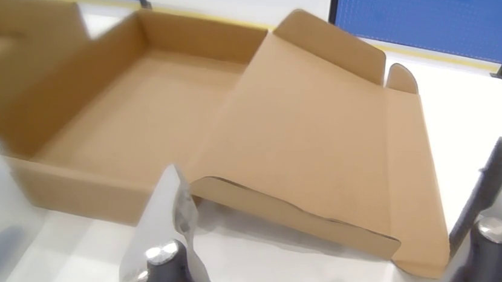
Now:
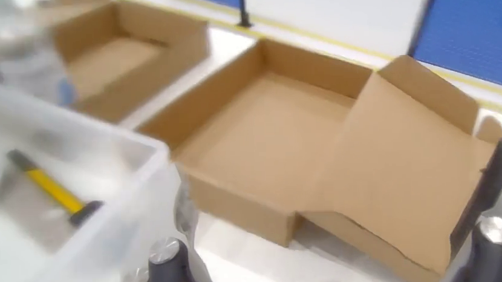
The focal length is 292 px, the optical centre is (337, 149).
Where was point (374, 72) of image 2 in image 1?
[269, 32]
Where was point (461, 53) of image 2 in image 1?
[381, 21]
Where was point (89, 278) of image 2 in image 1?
out of view
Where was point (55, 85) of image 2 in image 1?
out of view
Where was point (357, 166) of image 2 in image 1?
[252, 129]
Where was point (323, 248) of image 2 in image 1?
[227, 225]
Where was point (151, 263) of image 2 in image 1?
on the gripper
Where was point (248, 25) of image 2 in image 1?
hidden
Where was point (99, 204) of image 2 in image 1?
out of view
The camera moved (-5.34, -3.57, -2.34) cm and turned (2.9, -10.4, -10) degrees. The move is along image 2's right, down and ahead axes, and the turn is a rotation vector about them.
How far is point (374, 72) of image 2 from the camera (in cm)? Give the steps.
Match in image 1: (269, 32)
Lens distortion: small
Corrected for the turn = (269, 32) rotated by (-2.9, 10.4, 10) degrees = (343, 46)
Shift in x = 343 − 374 = -31 px
Pixels from centre = 343 − 337 = 6 px
Depth = (focal length × move right − pixels from centre × move ahead) / shift = (292 × (-5.34) − 6 × (-2.34)) / (-31) = (-1559.28 − (-14.04)) / (-31) = -1545.24 / (-31) = 49.8 cm
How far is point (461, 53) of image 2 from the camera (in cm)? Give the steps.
Match in image 1: (381, 21)
Lens distortion: small
Corrected for the turn = (381, 21) rotated by (-2.9, 10.4, 10) degrees = (457, 47)
Shift in y = 47 − 53 = -6 px, too small to triangulate
Depth by eye ≈ 219.4 cm
